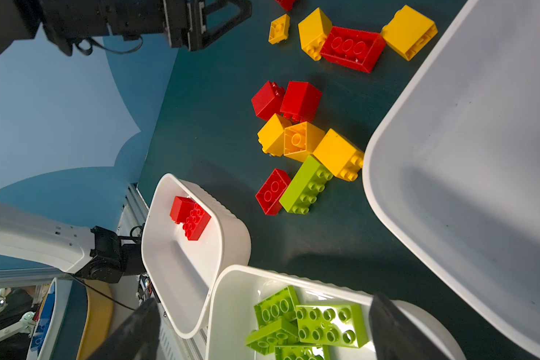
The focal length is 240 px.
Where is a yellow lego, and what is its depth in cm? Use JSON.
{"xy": [408, 32], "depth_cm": 23.2}
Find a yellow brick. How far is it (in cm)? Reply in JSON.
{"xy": [316, 25], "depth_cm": 29.8}
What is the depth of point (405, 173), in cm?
21.2
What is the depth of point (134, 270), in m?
0.511
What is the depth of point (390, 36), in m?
0.244
